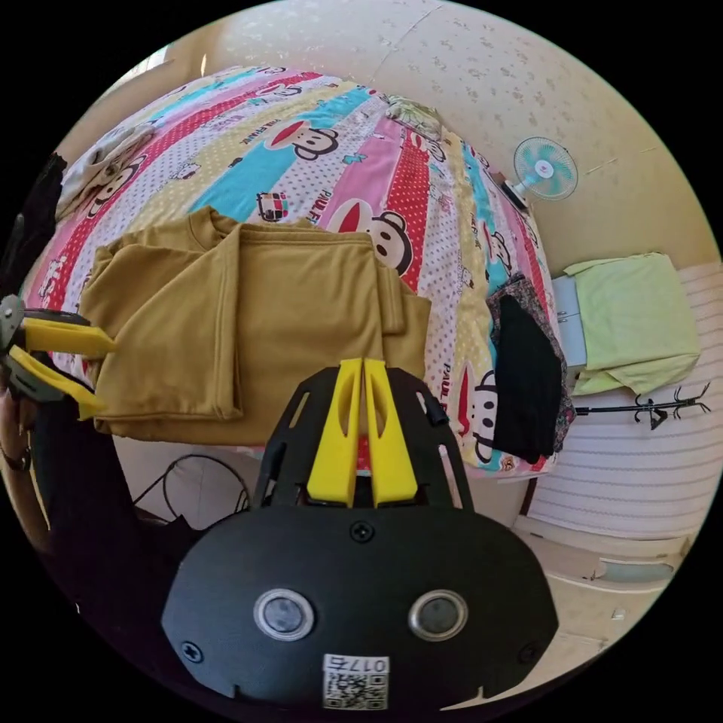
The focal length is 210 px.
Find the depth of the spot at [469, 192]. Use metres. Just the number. 0.552
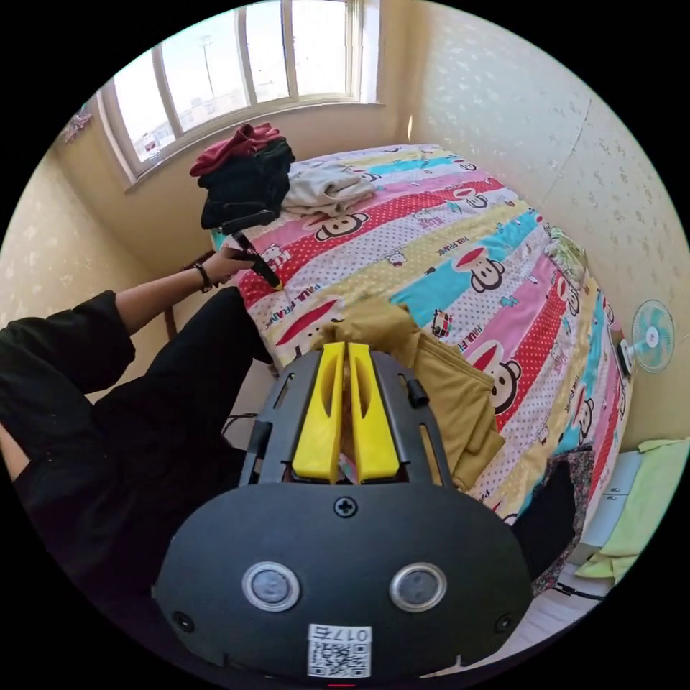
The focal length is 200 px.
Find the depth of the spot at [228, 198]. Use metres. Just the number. 0.492
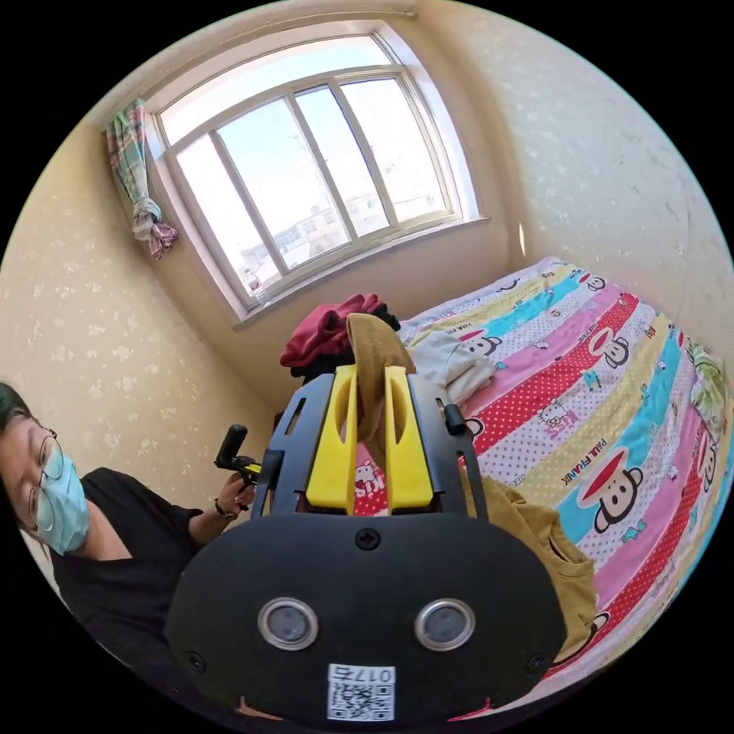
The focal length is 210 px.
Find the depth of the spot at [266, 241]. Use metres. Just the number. 1.149
